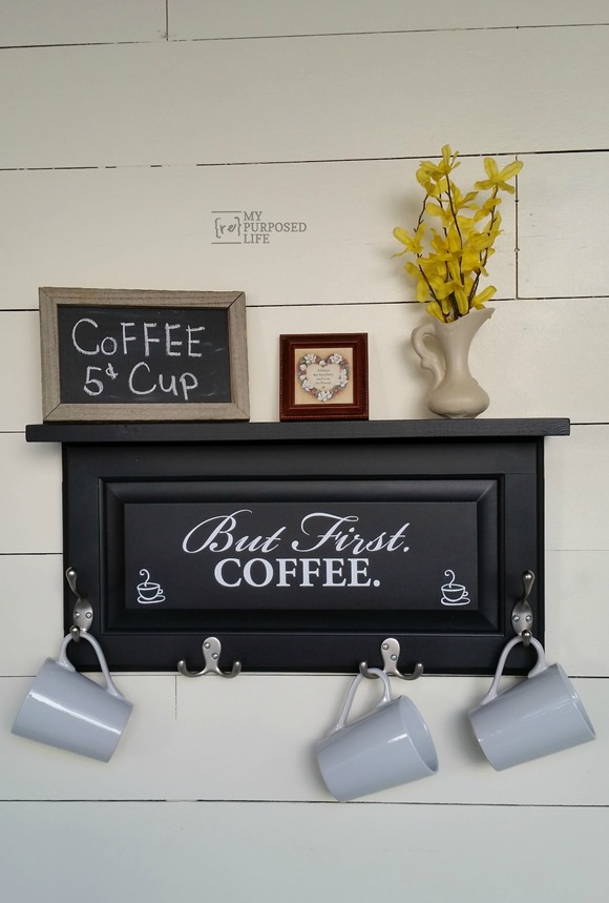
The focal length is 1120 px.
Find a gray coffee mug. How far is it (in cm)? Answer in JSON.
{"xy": [530, 715], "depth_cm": 101.6}
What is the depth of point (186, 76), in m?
1.100
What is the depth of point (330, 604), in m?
1.081
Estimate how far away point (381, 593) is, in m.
1.078
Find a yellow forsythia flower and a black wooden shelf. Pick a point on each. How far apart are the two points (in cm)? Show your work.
Yellow forsythia flower: pixel (455, 234), depth ≈ 102.8 cm
Black wooden shelf: pixel (307, 430), depth ≈ 103.1 cm
Offset in the image plane ≈ 22.6 cm
Depth offset = 103.1 - 102.8 = 0.3 cm
Distance = √(offset in the image plane² + depth offset²) = √(22.6² + 0.3²) = 22.6 cm
